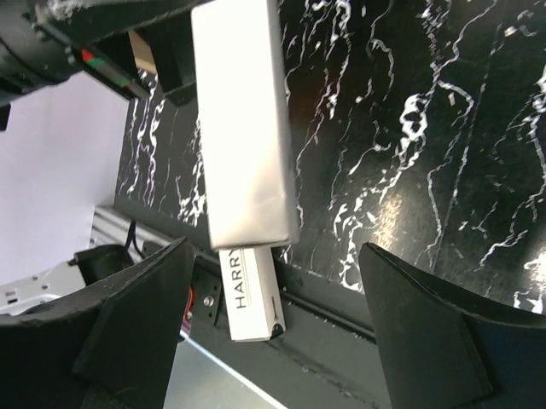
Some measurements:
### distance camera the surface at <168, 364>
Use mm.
119 millimeters from the camera.

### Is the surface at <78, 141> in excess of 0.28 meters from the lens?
Yep.

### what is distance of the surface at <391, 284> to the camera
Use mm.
Looks like 107 millimeters.

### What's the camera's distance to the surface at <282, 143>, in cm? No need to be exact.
The depth is 14 centimeters.

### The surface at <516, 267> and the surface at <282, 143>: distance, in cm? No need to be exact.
Roughly 24 centimeters.

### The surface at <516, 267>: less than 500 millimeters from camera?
Yep.

